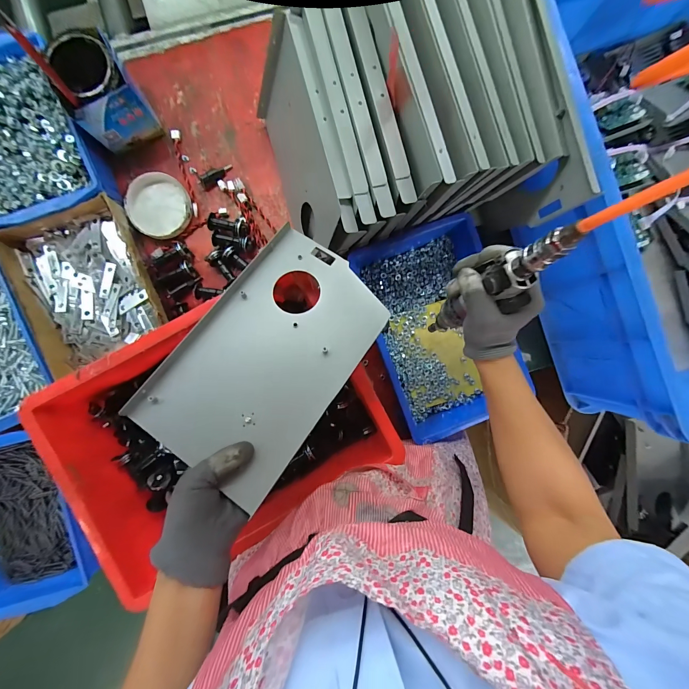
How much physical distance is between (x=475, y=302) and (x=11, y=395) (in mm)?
710

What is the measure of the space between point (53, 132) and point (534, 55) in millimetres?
669

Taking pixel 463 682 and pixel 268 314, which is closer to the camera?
pixel 463 682

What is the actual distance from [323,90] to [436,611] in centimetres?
49.5

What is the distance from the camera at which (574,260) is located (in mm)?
444

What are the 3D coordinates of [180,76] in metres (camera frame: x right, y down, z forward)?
(-0.280, -0.457, 0.536)

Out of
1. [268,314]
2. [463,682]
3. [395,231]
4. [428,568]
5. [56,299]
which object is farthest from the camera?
[56,299]

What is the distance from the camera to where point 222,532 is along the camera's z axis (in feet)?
0.925

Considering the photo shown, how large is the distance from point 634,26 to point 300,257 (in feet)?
2.150

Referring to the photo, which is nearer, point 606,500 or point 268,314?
point 268,314

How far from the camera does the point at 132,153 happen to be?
1.736 ft

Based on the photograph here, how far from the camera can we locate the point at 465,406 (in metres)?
0.521

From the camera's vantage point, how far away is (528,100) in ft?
1.167

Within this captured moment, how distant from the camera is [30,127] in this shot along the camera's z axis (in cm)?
48.0

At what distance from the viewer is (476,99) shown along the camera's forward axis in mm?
347

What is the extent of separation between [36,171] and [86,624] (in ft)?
6.914

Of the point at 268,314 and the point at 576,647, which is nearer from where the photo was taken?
the point at 576,647

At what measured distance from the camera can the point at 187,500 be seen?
0.275 m

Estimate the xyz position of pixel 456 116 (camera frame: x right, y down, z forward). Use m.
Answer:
(0.124, -0.252, 0.347)

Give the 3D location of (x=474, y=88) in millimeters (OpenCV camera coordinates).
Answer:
(144, -283, 348)

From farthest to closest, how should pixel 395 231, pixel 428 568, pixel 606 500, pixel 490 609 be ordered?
pixel 606 500 → pixel 395 231 → pixel 428 568 → pixel 490 609

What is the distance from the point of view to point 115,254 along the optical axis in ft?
1.671

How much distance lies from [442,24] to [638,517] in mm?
937
